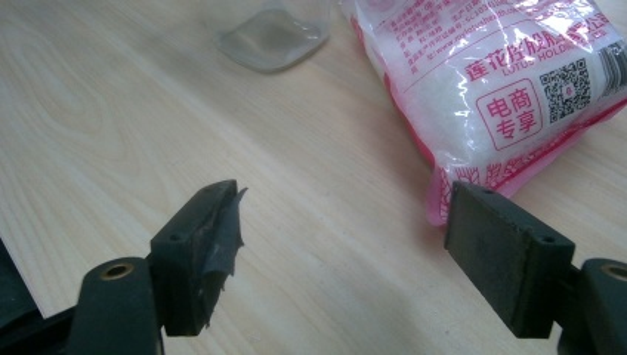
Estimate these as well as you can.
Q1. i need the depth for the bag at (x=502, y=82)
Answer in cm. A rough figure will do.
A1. 14 centimetres.

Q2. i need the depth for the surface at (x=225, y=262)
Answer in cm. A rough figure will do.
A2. 8 centimetres.

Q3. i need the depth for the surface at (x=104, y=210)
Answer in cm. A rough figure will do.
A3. 16 centimetres.

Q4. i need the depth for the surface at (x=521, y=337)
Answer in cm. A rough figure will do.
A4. 7 centimetres.

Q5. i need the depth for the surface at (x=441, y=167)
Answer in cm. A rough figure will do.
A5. 13 centimetres.

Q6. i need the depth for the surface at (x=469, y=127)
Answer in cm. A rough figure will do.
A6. 14 centimetres.

